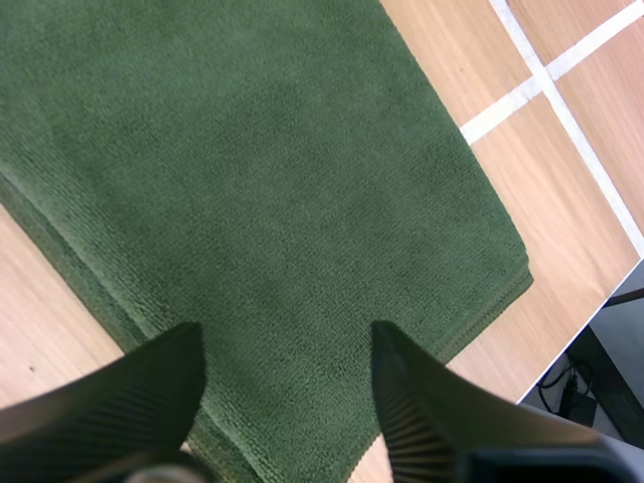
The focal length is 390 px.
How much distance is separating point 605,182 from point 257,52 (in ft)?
0.797

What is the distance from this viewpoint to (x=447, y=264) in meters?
0.207

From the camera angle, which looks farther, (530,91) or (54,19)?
(530,91)

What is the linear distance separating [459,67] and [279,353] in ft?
0.637

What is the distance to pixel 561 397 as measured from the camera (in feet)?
3.187

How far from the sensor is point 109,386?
0.075 metres

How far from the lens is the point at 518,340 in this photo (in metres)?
0.232

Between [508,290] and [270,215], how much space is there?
0.456 feet

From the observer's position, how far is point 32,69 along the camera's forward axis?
0.504 ft

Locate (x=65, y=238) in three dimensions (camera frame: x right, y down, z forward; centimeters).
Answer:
(-10.8, 0.0, 15.9)

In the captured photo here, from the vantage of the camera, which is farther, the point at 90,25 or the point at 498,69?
the point at 498,69

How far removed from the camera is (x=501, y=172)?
238mm

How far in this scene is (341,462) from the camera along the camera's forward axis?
0.590ft

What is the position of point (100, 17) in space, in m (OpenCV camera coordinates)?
(-0.096, -0.093, 0.162)

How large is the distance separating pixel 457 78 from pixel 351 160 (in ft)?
0.314

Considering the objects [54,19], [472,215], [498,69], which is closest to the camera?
[54,19]

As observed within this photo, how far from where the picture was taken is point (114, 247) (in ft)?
0.537

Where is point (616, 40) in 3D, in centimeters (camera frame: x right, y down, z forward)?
(20.8, -14.4, 28.1)

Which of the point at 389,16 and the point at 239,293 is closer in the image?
the point at 239,293

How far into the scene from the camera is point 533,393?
946 millimetres

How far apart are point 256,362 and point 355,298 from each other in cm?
5.5

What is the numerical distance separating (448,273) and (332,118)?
100mm

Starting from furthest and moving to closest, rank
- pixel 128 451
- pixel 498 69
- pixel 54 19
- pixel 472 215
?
pixel 498 69 → pixel 472 215 → pixel 54 19 → pixel 128 451
